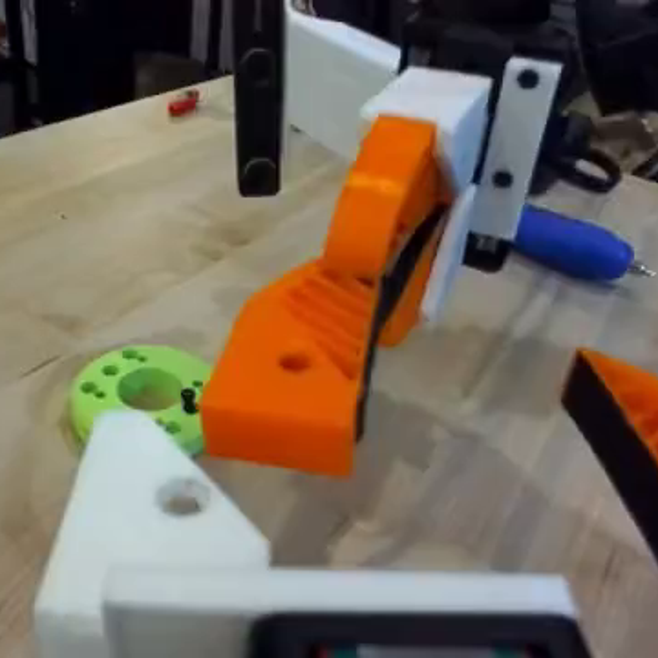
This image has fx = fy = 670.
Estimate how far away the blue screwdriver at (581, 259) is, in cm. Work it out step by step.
Physical span ≈ 5.1 cm
Endpoints: (575, 279), (593, 223)
Span in the image = √((593 - 575)² + (279 - 223)²) = 59 px
Depth = focal length · physical span / span in the image = 670 · 5.1 / 59 = 57.9 cm
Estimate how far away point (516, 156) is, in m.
0.25
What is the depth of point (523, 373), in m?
0.48
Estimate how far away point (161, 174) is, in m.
0.68
